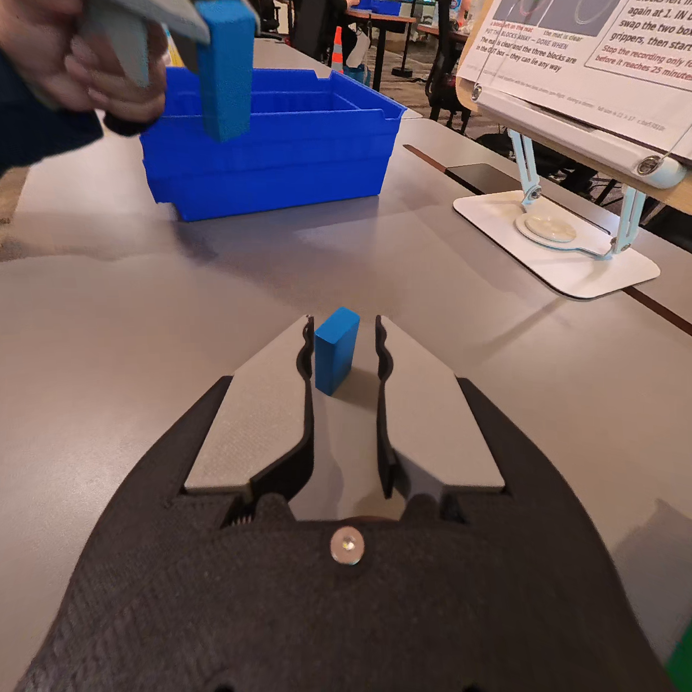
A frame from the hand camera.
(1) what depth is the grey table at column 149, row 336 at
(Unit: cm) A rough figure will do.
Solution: Roughly 23 centimeters from the viewpoint.
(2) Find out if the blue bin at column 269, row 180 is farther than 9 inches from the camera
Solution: yep
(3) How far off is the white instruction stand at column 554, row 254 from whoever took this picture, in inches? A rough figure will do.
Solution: Roughly 14 inches.
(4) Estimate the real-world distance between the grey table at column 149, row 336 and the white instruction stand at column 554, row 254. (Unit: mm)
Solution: Straight line: 436 millimeters.
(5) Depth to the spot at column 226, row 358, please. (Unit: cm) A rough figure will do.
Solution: 22 centimeters from the camera.
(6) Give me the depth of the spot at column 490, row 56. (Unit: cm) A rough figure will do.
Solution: Somewhere near 30 centimeters.
